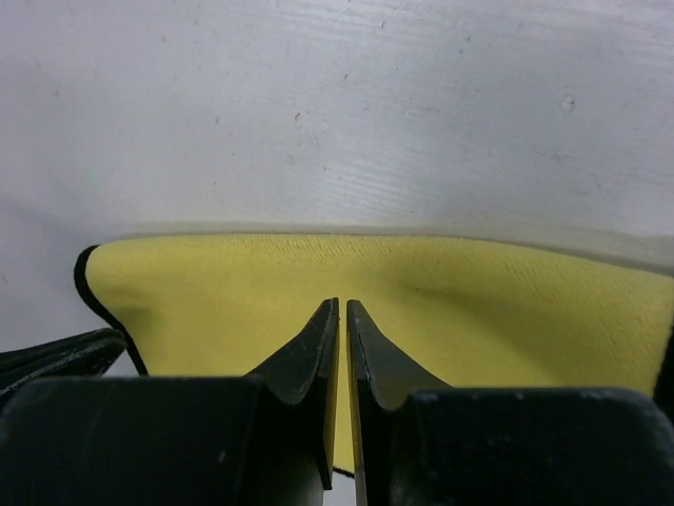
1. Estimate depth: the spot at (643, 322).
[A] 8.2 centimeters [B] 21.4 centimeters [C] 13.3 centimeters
C
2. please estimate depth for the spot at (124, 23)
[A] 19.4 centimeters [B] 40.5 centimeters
A
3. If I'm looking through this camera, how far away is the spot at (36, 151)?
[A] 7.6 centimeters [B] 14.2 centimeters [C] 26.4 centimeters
C
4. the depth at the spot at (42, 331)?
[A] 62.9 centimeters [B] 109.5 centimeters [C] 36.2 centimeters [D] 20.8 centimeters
C
